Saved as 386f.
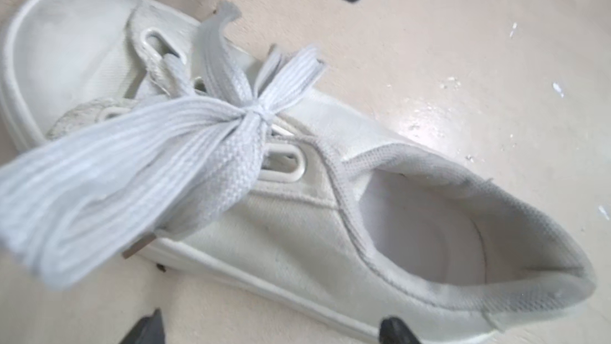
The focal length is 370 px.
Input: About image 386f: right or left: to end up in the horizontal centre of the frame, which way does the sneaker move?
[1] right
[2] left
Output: [1]
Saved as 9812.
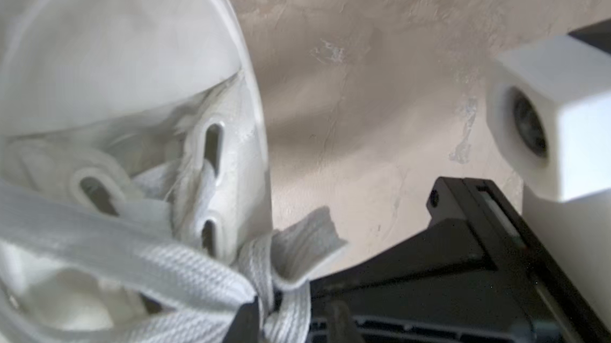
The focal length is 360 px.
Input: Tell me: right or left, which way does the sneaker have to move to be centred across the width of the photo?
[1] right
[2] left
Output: [1]
